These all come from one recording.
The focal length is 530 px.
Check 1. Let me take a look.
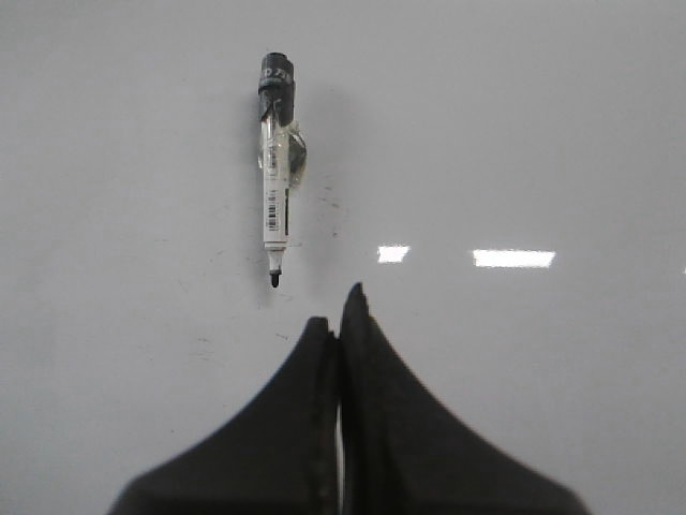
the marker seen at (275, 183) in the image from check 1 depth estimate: 30.6 centimetres
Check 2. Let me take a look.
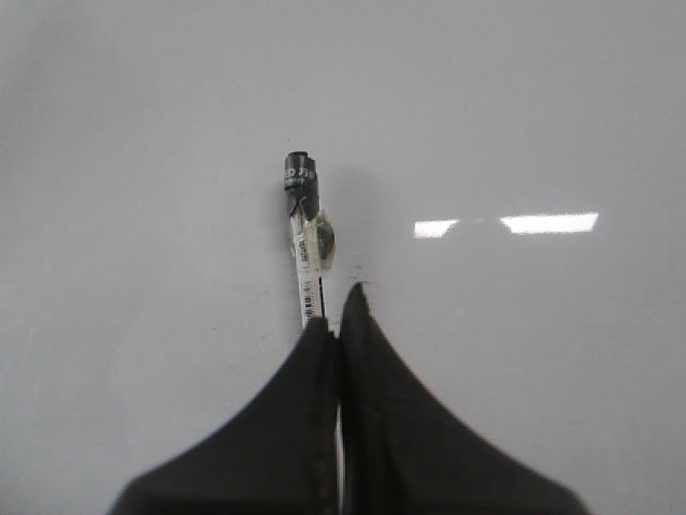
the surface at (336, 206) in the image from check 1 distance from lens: 32.8 centimetres
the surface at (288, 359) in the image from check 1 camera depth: 9.2 centimetres
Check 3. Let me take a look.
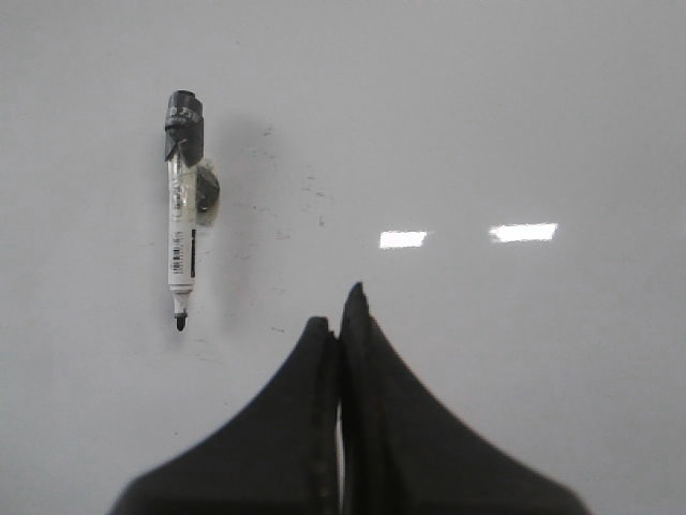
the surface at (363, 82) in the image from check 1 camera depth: 33.5 centimetres
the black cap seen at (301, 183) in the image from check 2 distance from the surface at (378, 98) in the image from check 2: 8.0 centimetres
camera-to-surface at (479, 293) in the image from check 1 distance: 31.6 centimetres
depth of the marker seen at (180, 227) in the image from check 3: 30.2 centimetres
